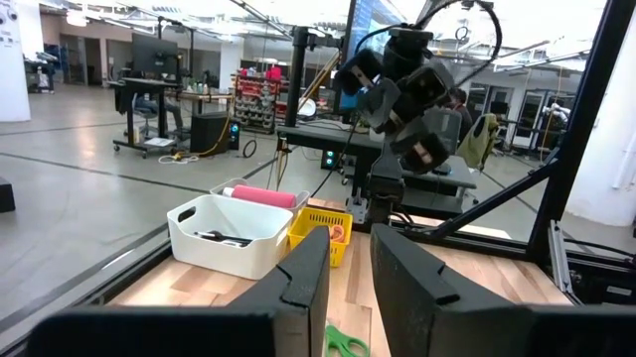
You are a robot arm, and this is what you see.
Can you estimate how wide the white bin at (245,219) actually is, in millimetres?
202 millimetres
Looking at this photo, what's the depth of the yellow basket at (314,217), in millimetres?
712 millimetres
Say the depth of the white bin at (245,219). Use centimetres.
65.2 centimetres
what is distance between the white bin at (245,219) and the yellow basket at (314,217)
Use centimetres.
15.0 centimetres
